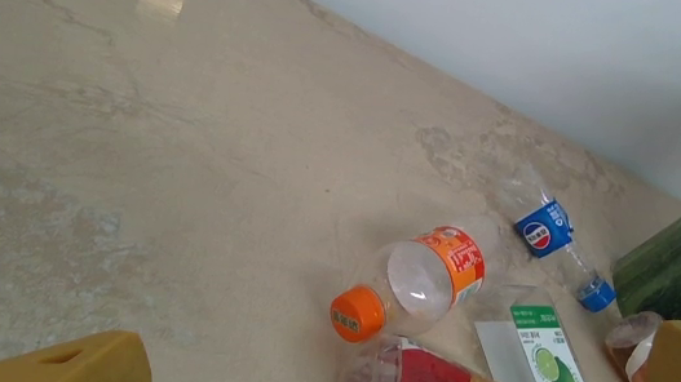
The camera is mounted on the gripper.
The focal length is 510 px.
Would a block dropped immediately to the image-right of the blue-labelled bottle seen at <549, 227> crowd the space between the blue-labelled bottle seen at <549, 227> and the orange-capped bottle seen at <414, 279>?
no
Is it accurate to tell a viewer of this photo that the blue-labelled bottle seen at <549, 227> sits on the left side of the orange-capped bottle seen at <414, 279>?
no
